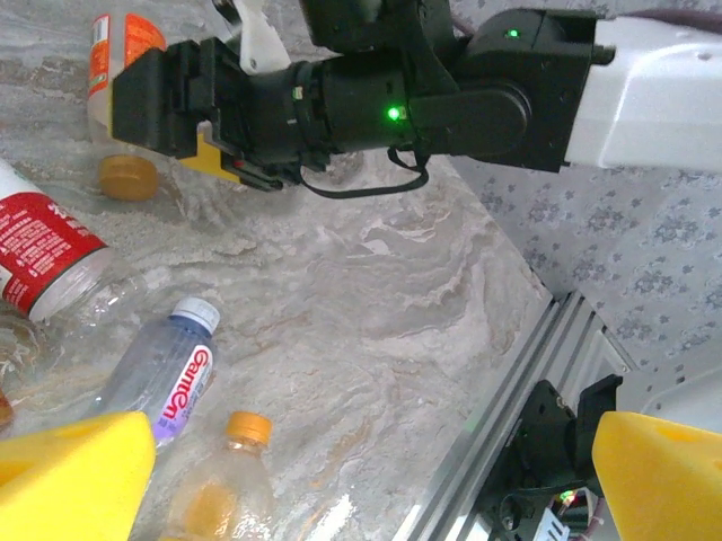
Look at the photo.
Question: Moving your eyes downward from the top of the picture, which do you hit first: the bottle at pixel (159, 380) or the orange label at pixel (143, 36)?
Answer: The orange label

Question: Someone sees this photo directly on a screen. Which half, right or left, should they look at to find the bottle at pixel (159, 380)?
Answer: Left

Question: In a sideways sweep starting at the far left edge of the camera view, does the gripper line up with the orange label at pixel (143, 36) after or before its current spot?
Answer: Before

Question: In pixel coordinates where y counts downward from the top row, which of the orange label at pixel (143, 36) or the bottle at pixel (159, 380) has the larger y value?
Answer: The bottle

